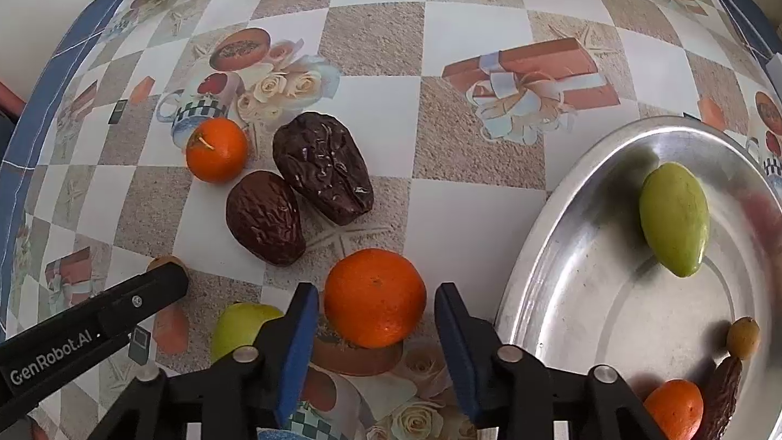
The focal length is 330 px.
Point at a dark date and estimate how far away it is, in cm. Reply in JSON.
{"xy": [315, 155], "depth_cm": 14.1}
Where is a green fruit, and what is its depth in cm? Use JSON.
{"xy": [237, 326], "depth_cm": 11.8}
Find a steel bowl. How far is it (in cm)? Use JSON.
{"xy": [590, 297], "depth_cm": 12.6}
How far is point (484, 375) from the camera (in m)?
0.072
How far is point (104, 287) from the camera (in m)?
0.175
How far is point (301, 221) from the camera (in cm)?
16.3
